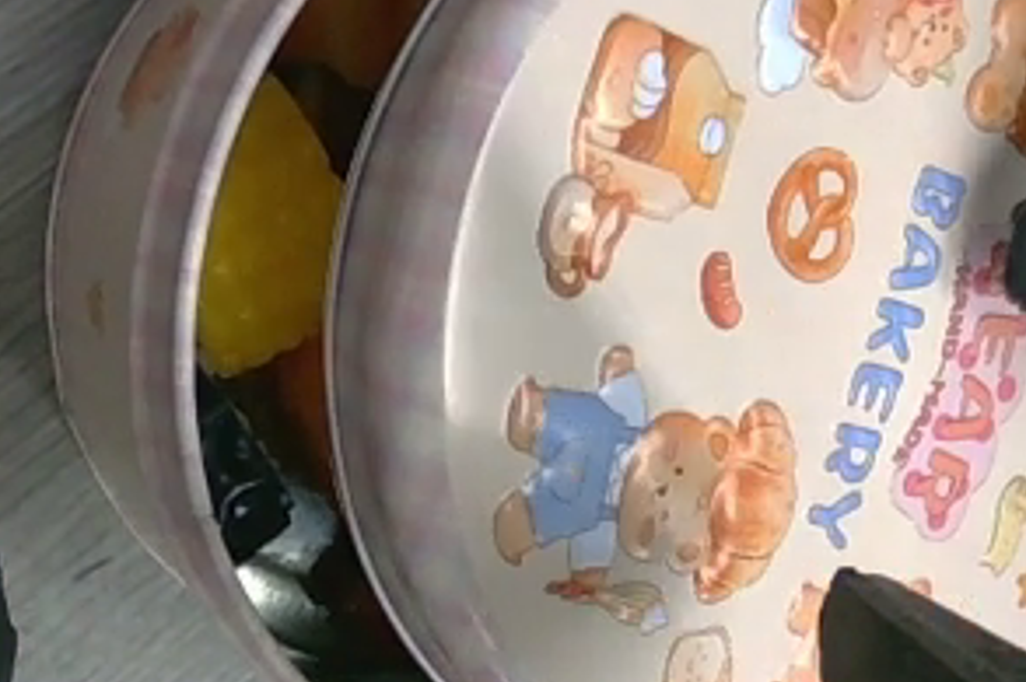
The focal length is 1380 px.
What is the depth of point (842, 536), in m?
0.175
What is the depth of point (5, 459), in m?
0.207
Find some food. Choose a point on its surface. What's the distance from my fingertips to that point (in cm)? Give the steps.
Where the fingertips would meet: pixel (411, 589), depth ≈ 14.9 cm
Food: pixel (271, 236), depth ≈ 17.8 cm
Ahead = object depth - fingertip depth = 17.8 - 14.9 = 2.9 cm
Right of the fingertips ≈ -1.9 cm
Down from the fingertips ≈ -4.2 cm
Total distance = √(ahead² + right² + down²) = √(2.9² + (-1.9)² + (-4.2)²) = 5.4 cm
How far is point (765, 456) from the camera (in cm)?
16.6
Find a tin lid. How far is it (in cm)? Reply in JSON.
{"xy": [684, 347], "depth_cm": 15.8}
